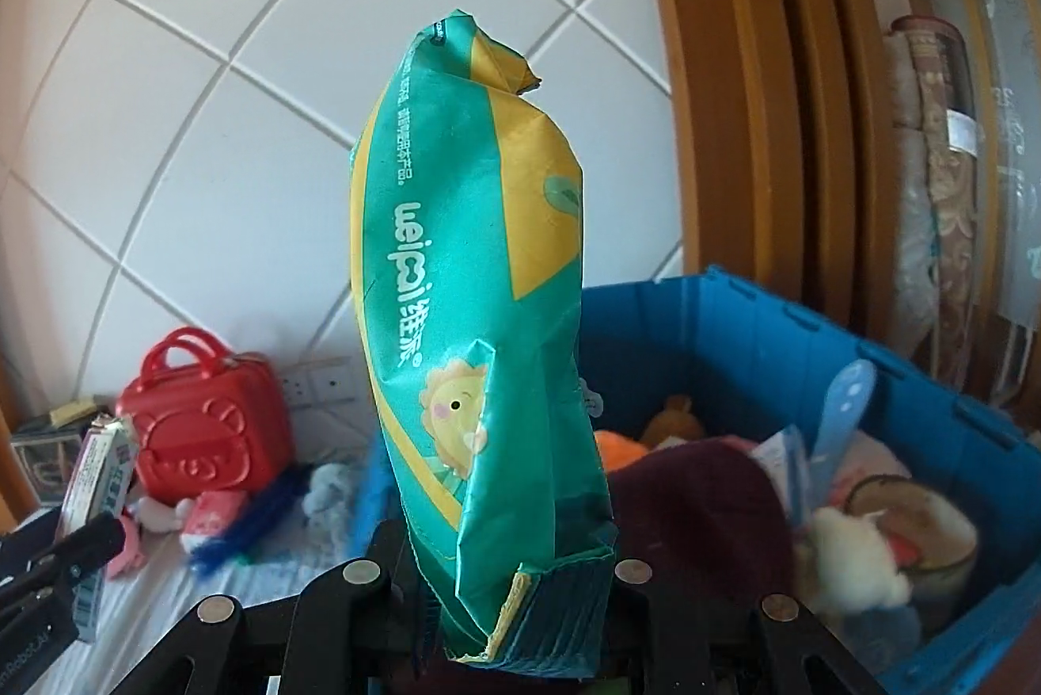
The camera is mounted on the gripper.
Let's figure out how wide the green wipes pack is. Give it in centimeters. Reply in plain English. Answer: I'd estimate 3.4 cm.
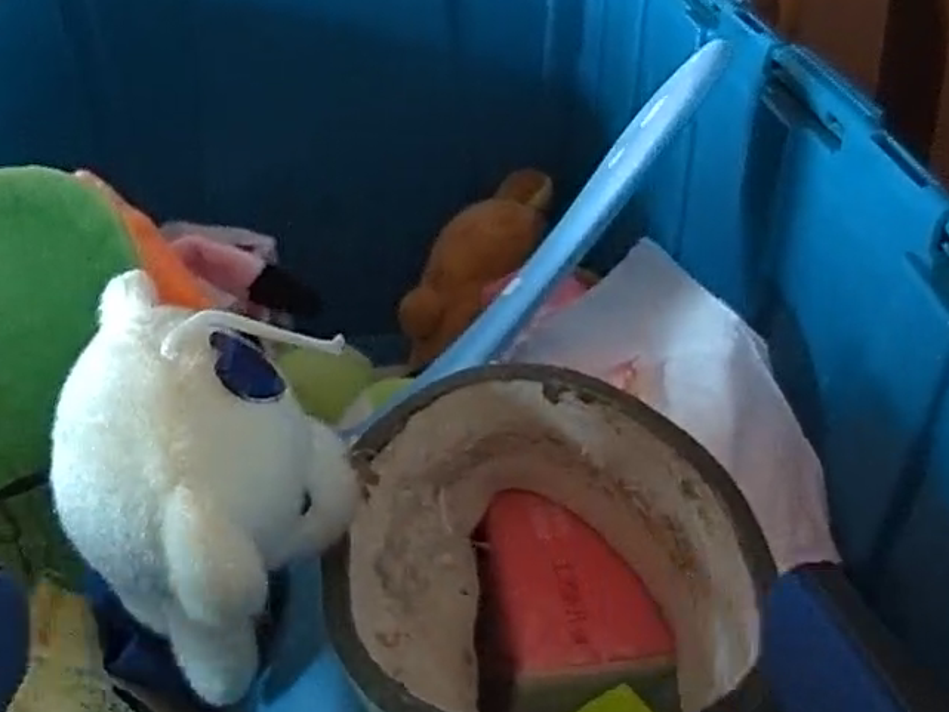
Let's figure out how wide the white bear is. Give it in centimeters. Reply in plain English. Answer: I'd estimate 4.9 cm.
